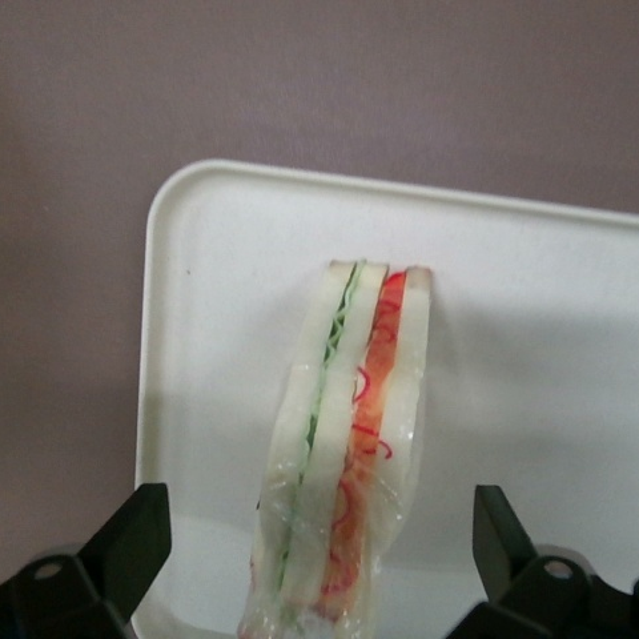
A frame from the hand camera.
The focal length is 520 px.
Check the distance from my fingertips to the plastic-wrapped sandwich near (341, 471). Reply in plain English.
1.1 centimeters.
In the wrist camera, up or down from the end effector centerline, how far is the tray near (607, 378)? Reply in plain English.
Estimate: 1.7 centimeters up.
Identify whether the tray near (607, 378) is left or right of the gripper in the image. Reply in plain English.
I'm going with right.
